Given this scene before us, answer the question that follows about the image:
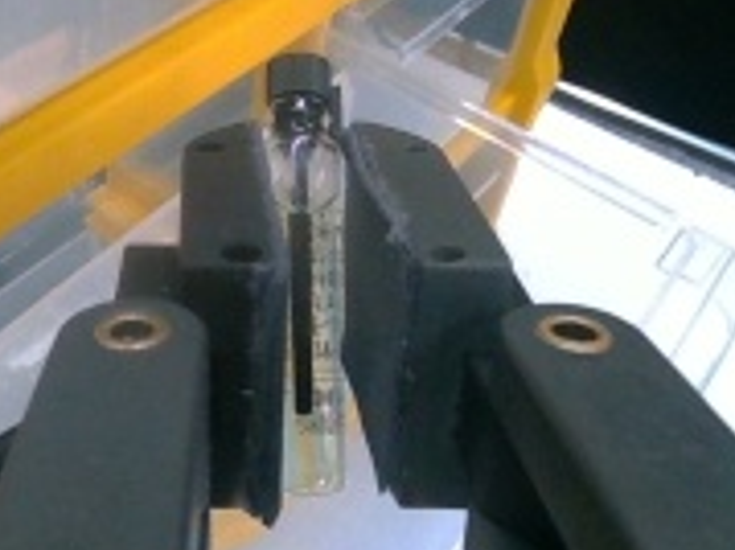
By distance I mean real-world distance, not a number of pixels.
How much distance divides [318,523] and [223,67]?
0.696 ft

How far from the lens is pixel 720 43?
3.472 ft

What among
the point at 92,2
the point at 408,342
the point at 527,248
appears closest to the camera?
the point at 408,342

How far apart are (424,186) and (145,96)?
0.177 feet

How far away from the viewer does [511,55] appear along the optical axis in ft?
0.961

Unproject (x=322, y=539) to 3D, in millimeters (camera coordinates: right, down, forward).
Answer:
(-17, 94, 315)

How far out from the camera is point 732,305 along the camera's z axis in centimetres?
42.8

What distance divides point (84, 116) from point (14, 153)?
1.3 centimetres

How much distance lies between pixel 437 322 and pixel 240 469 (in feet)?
0.080

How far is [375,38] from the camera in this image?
178 millimetres

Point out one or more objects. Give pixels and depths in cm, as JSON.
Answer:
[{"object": "black cap", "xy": [301, 75], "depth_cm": 10.5}]

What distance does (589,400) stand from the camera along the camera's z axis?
0.074m

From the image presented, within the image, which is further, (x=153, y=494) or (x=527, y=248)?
(x=527, y=248)

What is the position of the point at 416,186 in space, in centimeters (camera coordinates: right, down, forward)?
(0.5, -1.0, 10.1)

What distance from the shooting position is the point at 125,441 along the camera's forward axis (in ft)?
0.209

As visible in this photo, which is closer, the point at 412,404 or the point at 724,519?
the point at 724,519

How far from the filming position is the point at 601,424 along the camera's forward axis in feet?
0.232

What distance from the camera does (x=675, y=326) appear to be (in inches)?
16.32
